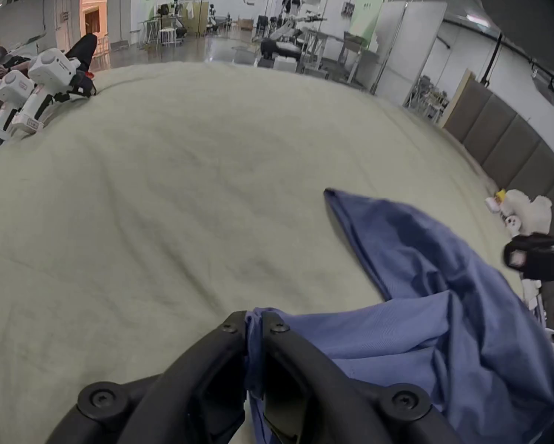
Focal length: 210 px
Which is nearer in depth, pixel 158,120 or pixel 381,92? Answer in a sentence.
In this photo, of pixel 158,120 and pixel 381,92, the one closer to the camera is pixel 158,120.
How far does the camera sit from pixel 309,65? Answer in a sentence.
Looking through the camera, pixel 309,65 is about 2.997 m away.
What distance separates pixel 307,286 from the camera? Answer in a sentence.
The depth of pixel 307,286 is 0.203 m.
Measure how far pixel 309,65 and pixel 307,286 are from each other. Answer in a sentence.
The distance of pixel 309,65 from pixel 307,286 is about 3.991 m.
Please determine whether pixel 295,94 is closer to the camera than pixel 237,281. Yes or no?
no
